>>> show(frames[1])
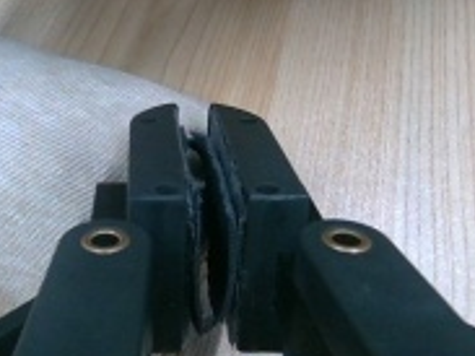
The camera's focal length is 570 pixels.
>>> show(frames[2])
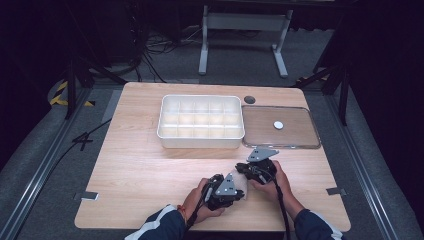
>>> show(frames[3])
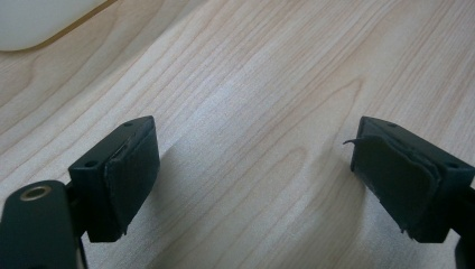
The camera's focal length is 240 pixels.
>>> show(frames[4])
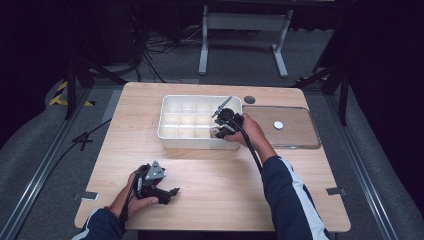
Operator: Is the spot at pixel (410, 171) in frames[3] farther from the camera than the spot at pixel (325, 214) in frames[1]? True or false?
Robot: False
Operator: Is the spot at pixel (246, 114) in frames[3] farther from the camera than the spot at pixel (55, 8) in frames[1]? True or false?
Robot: False
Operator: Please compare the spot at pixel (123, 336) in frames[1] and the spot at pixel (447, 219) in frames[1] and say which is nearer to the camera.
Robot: The spot at pixel (123, 336) in frames[1]
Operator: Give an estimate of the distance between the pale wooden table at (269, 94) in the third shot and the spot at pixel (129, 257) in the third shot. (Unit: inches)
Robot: Approximately 3 inches
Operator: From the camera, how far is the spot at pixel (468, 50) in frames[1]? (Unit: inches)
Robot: Approximately 6 inches
